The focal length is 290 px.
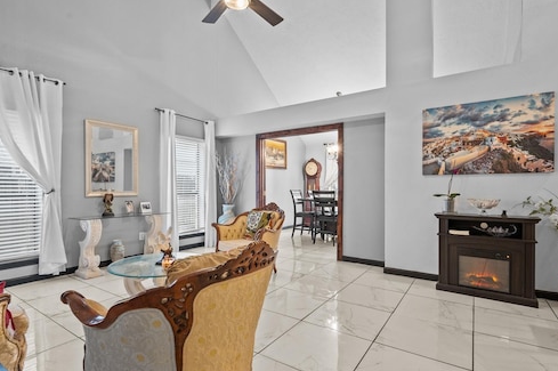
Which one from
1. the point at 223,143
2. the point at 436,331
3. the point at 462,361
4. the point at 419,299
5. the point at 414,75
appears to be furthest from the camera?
the point at 223,143

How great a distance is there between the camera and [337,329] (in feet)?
8.11

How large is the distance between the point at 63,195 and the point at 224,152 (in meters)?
3.14

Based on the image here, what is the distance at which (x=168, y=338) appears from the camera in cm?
109

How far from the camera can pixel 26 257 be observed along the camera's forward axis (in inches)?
142

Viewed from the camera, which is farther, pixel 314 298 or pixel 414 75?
pixel 414 75

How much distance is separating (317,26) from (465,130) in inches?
136

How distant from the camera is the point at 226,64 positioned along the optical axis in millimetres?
6520

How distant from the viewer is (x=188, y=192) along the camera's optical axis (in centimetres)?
574

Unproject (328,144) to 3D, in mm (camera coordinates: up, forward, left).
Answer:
(1234, 9037, -1484)

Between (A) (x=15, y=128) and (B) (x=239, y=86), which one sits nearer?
(A) (x=15, y=128)

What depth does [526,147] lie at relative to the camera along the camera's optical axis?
130 inches

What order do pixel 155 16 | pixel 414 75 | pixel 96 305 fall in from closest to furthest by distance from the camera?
pixel 96 305 → pixel 414 75 → pixel 155 16

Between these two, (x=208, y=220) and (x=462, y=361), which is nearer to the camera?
(x=462, y=361)

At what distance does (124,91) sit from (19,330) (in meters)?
3.93

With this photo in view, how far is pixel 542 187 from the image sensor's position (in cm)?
323

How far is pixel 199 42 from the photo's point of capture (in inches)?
233

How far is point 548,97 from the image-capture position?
10.5ft

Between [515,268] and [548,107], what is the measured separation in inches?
68.1

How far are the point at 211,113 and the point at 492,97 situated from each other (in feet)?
15.3

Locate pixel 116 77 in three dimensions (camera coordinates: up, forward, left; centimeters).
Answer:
(166, 455, 249)

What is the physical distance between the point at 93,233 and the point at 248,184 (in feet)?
9.84

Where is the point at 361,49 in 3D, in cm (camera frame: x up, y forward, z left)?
(252, 561, -153)
